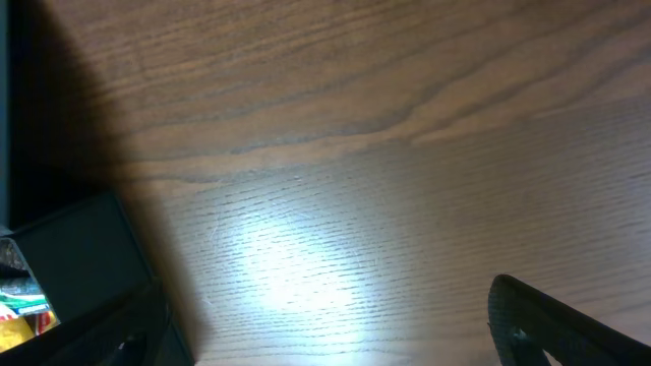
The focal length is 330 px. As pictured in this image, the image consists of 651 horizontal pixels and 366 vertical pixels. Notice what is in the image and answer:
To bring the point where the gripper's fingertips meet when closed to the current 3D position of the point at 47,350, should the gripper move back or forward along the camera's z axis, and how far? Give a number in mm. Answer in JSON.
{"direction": "back", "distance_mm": 37}

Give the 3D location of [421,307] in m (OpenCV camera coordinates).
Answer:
(0.078, 0.100, 0.260)

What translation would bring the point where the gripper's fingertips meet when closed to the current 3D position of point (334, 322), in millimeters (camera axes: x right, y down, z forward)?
(10, 82, 178)

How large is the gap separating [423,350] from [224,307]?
171 millimetres

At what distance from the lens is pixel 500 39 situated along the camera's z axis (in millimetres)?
197

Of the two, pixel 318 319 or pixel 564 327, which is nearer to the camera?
pixel 564 327

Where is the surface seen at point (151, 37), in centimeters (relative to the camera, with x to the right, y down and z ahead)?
(-11.4, -9.6, 21.8)

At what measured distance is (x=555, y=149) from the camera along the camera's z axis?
0.701ft

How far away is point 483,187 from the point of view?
8.90 inches

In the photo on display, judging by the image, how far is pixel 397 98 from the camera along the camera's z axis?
0.214 meters

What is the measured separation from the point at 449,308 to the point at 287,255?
134mm

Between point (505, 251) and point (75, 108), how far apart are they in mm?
330

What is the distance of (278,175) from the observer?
0.238m

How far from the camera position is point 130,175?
0.250m

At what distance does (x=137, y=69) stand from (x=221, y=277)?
16.8 cm

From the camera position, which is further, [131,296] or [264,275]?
[264,275]

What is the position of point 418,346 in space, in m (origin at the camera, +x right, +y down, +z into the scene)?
(0.080, 0.137, 0.272)

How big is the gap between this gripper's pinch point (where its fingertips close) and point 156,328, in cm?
4.6

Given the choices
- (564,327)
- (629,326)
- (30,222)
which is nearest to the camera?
(564,327)

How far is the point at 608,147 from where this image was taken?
0.689 ft

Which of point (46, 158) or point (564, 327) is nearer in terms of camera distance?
point (564, 327)

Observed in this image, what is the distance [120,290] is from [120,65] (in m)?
0.160

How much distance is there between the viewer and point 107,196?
246 mm

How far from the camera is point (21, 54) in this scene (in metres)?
0.230

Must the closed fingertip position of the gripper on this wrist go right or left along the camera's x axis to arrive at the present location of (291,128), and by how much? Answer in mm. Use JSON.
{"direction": "left", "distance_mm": 21}

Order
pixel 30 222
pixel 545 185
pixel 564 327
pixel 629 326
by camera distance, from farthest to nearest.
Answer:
pixel 629 326 > pixel 545 185 > pixel 30 222 > pixel 564 327

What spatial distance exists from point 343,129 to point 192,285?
181 millimetres
